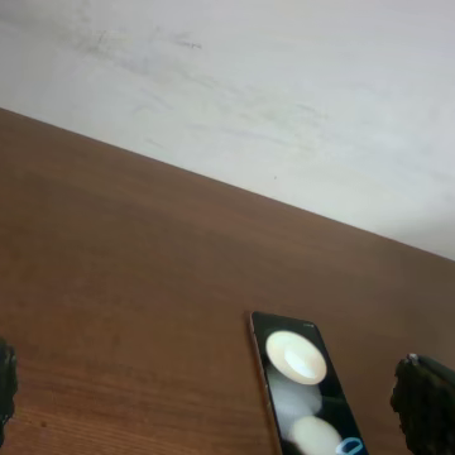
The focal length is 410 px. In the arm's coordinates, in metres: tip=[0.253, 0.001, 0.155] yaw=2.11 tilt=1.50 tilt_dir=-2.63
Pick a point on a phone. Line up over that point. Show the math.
Phone: at (312, 417)
Where the gripper would land: below the image
Error right in the image ≈ 0.135 m
Error up in the image ≈ 0.128 m
Image right, in the arm's axes = (cos(yaw), sin(yaw)) = (cos(2.11), sin(2.11)) = (-0.513, 0.858)
Image up, in the arm's axes = (-sin(yaw), cos(yaw)) = (-0.858, -0.513)
Move = error right * image right + error up * image up = 0.135 * (-0.513, 0.858) + 0.128 * (-0.858, -0.513) = (-0.179, 0.050) m
New position = tip + move = (0.253, 0.001) + (-0.179, 0.050) = (0.074, 0.051) m
Length of the move = sqrt((-0.179)^2 + 0.050^2) = 0.186 m
Lined up before moving (within 0.02 m)? 0.186 >= 0.02, so no
